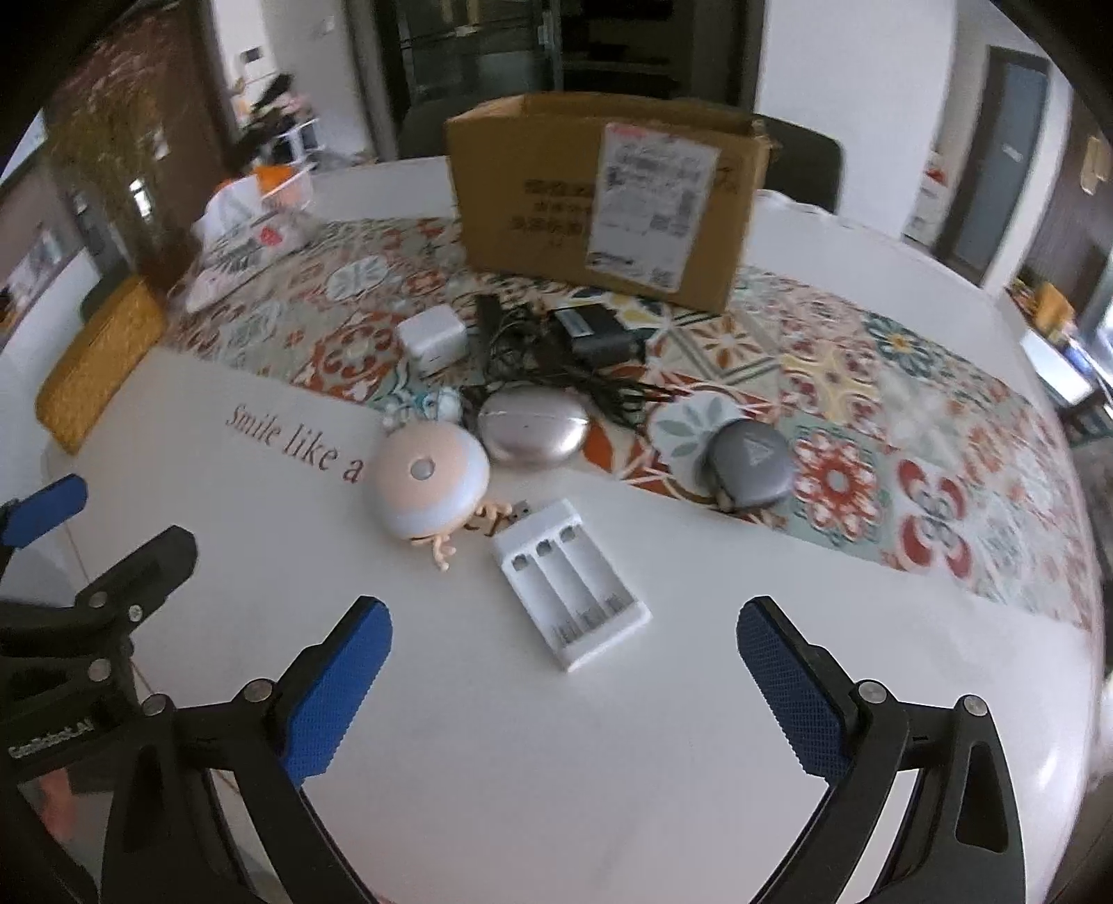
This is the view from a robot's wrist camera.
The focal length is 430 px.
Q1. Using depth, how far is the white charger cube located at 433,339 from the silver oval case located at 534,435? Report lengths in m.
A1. Roughly 0.111 metres.

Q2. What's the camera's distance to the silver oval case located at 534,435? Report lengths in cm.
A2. Roughly 22.6 centimetres.

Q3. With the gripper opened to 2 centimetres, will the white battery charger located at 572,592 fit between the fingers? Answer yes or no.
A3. No.

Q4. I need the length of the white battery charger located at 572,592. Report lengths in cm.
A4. Roughly 7.6 centimetres.

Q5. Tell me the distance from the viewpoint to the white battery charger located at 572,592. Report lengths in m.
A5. Roughly 0.207 metres.

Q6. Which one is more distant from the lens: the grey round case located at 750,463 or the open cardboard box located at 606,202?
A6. The open cardboard box.

